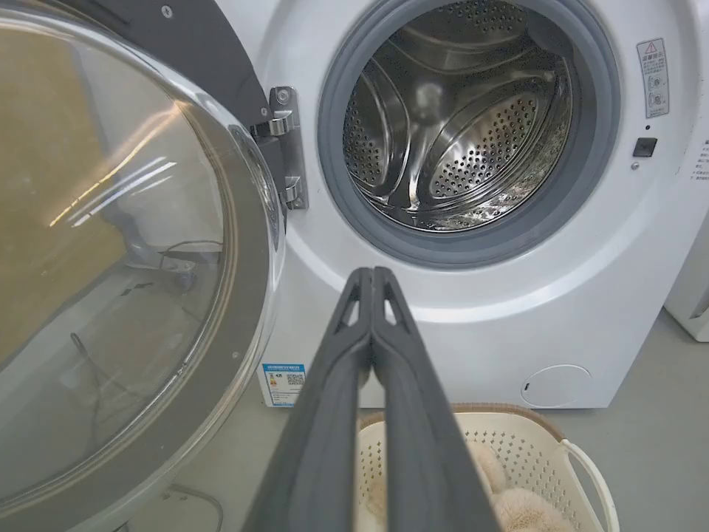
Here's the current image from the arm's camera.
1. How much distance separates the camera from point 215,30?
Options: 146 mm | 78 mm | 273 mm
273 mm
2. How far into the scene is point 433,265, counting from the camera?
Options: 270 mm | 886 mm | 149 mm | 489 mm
489 mm
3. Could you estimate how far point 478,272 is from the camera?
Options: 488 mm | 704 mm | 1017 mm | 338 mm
488 mm
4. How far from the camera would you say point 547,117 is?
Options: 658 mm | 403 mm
658 mm
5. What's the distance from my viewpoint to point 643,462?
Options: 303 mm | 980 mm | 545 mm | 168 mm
545 mm
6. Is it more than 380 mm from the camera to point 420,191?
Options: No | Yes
Yes
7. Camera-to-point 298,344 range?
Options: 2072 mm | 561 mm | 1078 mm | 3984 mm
561 mm
